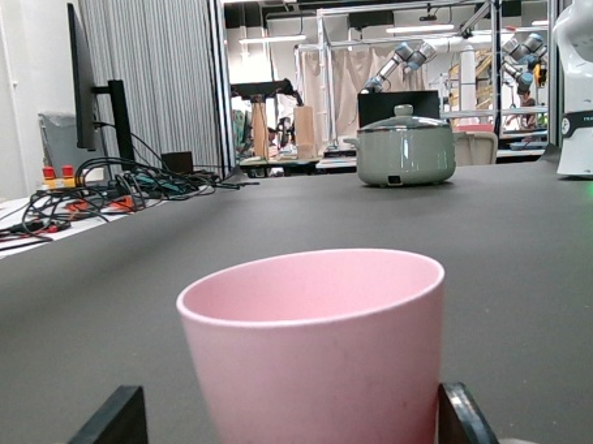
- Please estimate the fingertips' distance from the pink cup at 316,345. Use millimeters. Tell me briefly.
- Right now, the pink cup at 316,345 is 65 millimeters from the gripper tips.
